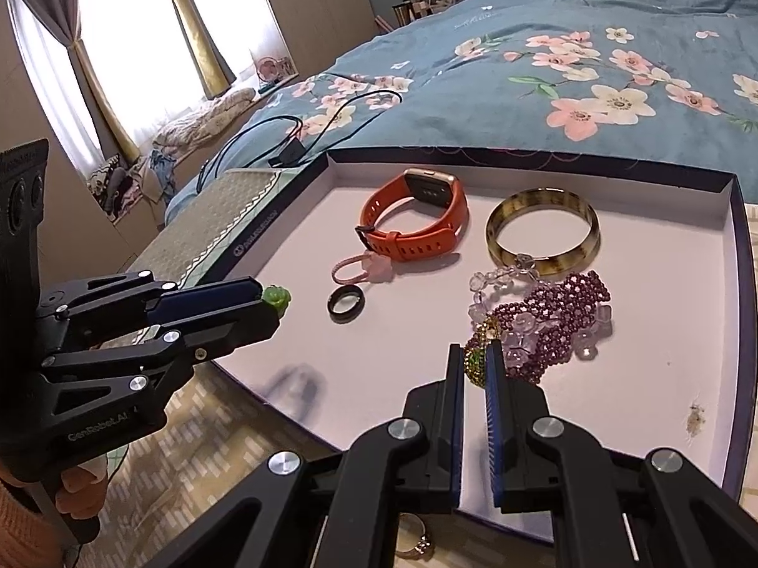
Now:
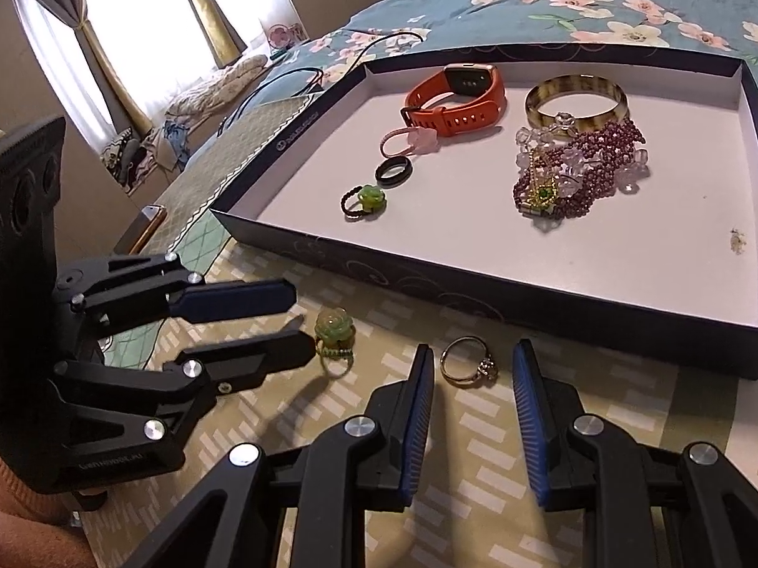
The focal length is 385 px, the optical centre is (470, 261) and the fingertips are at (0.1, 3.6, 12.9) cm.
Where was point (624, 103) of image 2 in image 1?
[595, 231]
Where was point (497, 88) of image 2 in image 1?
[457, 207]
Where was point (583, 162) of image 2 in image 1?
[538, 323]
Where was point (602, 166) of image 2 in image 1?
[559, 328]
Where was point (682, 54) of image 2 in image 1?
[665, 167]
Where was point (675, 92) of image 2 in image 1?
[654, 207]
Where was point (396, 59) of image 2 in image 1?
[359, 149]
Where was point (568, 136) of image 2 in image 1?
[528, 280]
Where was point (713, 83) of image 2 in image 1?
[697, 199]
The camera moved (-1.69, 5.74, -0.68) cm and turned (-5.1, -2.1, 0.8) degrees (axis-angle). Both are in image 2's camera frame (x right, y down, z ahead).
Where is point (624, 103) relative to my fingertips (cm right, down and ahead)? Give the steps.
Same point in image 1: (595, 231)
Lens distortion: too large to triangulate
Depth ≈ 19.3 cm
Right of the camera ≈ 8.7 cm
Down from the camera ≈ -9.0 cm
Offset = (right, down, depth) − fingertips = (8.7, -9.0, 19.3) − (0.1, 3.6, 12.9) = (8.6, -12.6, 6.4) cm
If I closed now, would that point be between the fingertips? no
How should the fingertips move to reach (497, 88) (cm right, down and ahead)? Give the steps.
Same point in image 1: (457, 207)
Lens distortion: too large to triangulate
Depth ≈ 22.2 cm
Right of the camera ≈ 1.6 cm
Down from the camera ≈ -10.7 cm
Offset = (right, down, depth) − fingertips = (1.6, -10.7, 22.2) − (0.1, 3.6, 12.9) = (1.5, -14.3, 9.3) cm
If I closed now, would that point be between the fingertips? no
